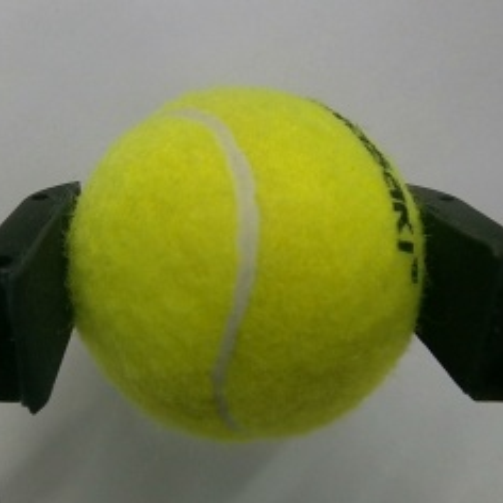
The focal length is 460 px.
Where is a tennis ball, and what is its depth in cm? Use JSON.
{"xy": [246, 237], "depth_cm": 7.4}
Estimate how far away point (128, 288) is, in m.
0.081
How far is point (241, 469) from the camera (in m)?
0.141
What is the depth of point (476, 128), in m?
0.187
